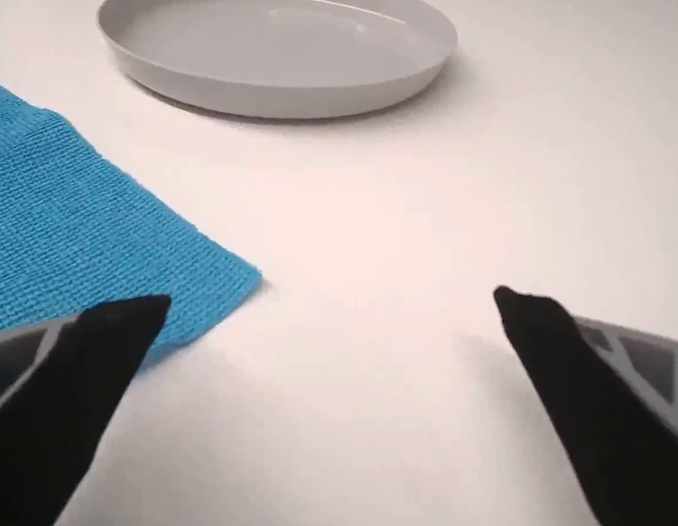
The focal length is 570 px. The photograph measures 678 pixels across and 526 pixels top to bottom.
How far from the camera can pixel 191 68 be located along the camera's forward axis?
261 mm

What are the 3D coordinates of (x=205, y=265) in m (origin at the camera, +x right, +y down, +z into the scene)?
(-0.038, 0.001, 0.163)

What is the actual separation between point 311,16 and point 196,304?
0.243m

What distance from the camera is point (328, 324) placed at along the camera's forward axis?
155mm

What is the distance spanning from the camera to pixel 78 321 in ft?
0.294

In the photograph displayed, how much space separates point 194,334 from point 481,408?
7.3 centimetres

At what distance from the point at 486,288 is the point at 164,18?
9.52 inches

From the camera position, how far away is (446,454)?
130mm

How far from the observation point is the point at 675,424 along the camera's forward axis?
70 mm

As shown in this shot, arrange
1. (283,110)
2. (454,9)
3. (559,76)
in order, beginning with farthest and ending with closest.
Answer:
1. (454,9)
2. (559,76)
3. (283,110)

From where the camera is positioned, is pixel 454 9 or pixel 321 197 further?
pixel 454 9

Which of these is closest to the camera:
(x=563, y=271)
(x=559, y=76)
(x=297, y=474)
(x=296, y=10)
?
(x=297, y=474)

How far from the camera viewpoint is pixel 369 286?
16.7cm

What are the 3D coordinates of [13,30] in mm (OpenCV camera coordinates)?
(-179, -123, 281)

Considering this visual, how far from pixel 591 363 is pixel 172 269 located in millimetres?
115

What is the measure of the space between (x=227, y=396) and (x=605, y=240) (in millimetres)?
137

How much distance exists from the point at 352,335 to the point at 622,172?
14.9 cm

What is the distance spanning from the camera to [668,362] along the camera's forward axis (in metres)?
0.082

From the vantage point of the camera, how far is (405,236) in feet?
0.609

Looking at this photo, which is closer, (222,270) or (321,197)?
(222,270)

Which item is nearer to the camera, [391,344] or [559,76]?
[391,344]

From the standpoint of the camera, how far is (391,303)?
0.163 meters

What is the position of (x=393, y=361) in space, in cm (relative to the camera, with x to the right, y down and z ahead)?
(1.4, 2.5, 14.8)
